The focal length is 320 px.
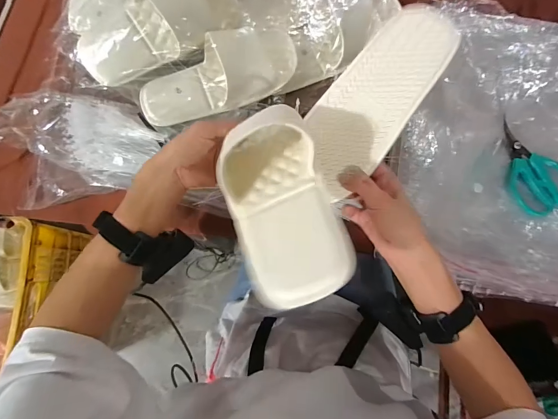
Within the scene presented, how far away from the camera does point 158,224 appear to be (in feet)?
1.181

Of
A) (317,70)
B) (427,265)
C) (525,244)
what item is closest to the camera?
(427,265)

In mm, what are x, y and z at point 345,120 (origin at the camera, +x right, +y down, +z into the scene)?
(74, -98, 348)

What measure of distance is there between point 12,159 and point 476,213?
67.5cm

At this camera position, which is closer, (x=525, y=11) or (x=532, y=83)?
(x=532, y=83)

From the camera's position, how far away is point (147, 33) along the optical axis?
456 millimetres

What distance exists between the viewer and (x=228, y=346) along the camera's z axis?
0.545 meters

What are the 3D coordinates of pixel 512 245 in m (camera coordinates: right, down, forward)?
(0.310, 0.047, 0.413)

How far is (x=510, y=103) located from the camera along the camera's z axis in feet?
1.489

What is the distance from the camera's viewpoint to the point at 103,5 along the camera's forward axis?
1.639 feet

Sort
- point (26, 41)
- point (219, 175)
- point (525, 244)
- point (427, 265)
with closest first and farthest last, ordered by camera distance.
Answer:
1. point (219, 175)
2. point (427, 265)
3. point (525, 244)
4. point (26, 41)

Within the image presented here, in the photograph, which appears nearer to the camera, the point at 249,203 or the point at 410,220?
the point at 249,203

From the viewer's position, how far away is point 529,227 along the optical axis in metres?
0.416

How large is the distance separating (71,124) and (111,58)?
0.377ft

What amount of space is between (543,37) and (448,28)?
0.234 m

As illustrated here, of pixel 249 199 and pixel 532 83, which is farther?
pixel 532 83

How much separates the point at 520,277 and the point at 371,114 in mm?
287

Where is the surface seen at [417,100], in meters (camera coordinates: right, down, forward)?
(0.141, -0.110, 0.319)

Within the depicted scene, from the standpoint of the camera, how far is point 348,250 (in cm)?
24.4

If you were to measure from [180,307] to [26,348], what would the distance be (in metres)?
0.962

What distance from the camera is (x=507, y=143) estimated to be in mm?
454

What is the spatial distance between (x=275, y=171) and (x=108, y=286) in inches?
8.40

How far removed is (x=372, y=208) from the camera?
33.5 centimetres
